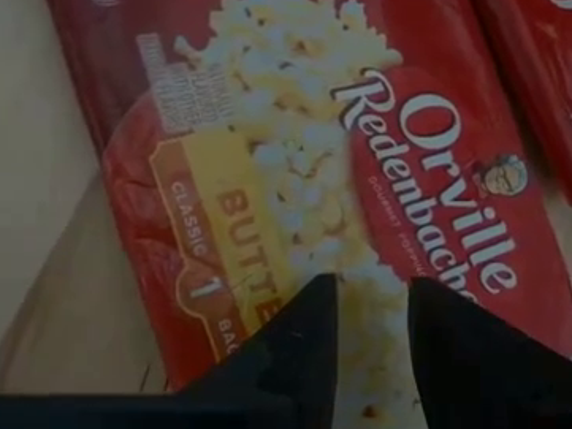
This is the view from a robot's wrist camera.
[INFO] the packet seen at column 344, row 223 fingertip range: 0.7 inches
